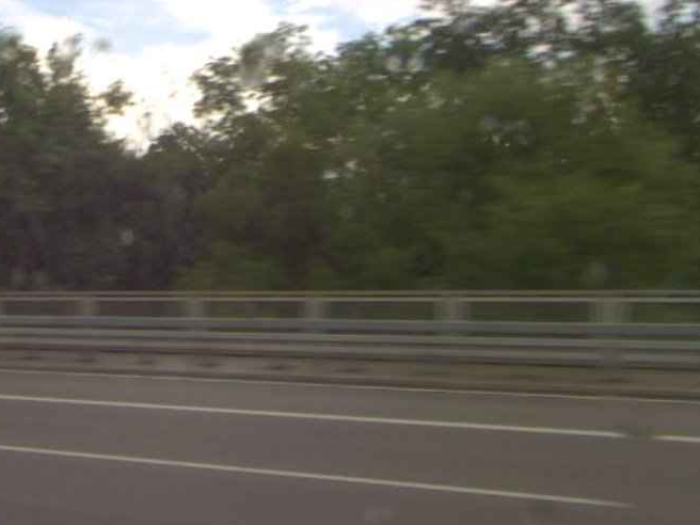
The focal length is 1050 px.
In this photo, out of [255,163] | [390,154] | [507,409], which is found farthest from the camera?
[255,163]

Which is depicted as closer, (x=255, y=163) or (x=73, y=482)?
(x=73, y=482)

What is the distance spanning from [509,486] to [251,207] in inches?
1067

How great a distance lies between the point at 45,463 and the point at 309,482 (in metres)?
2.30

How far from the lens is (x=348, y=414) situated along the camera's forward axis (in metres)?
13.2

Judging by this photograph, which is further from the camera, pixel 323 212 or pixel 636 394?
pixel 323 212

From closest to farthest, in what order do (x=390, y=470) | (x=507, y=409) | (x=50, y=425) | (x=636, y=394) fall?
(x=390, y=470) < (x=50, y=425) < (x=507, y=409) < (x=636, y=394)

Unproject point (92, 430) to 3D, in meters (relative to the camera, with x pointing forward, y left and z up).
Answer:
(10.99, 2.74, -1.75)

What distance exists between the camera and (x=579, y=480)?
352 inches

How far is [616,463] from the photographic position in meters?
10.0

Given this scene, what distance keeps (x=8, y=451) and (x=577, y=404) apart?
8.21 metres

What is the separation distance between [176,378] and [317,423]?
239 inches

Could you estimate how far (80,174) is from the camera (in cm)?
3532

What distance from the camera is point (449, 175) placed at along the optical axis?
24.4m

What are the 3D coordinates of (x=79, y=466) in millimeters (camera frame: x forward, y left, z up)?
(8747, 2294, -1697)

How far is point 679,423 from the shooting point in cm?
1298

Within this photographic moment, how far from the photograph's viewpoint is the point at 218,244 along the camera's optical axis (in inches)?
1347

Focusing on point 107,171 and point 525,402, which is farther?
point 107,171

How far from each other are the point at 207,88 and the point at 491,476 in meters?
36.8

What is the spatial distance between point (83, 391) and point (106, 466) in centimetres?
682

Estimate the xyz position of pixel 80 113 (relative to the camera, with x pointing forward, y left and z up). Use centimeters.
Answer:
(3786, 987, 534)

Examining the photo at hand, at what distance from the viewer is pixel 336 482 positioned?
843cm

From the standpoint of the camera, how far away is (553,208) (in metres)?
23.2
